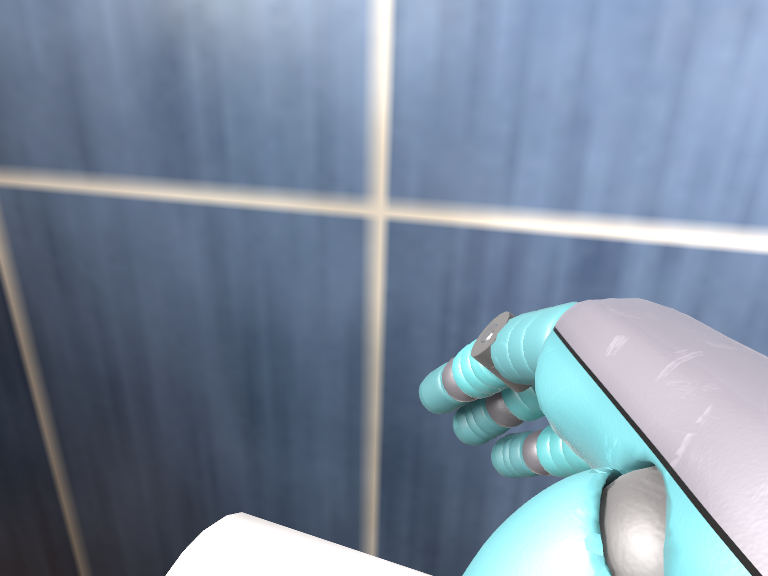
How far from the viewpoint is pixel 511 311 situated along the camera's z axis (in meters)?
0.404

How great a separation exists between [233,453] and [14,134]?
0.269m

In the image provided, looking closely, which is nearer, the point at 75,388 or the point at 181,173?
the point at 181,173

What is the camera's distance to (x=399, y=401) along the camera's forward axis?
0.449 meters

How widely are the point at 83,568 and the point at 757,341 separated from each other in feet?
1.918

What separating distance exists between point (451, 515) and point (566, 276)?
21.2cm

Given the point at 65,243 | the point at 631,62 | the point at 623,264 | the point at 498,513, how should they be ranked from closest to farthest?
the point at 631,62
the point at 623,264
the point at 65,243
the point at 498,513

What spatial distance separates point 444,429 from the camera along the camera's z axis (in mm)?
453

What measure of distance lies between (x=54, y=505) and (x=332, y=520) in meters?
0.251

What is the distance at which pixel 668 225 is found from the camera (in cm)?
36.4

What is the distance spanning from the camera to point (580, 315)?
0.121m

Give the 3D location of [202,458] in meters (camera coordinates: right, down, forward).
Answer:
(-0.142, 0.133, 0.506)

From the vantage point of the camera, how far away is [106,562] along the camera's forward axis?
58.3 centimetres

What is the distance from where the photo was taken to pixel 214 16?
14.08 inches

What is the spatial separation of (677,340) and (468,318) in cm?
31.6

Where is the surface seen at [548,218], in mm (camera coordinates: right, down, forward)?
(95, -40, 374)

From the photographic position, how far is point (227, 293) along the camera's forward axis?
1.428 feet

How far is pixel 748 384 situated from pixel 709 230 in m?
0.317

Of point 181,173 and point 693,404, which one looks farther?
point 181,173

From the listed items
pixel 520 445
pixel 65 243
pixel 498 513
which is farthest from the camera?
pixel 498 513

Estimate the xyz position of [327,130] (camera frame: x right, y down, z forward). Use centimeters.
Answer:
(-3.3, -9.1, 37.4)

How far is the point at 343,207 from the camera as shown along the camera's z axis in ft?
1.291

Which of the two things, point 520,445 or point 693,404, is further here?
point 520,445
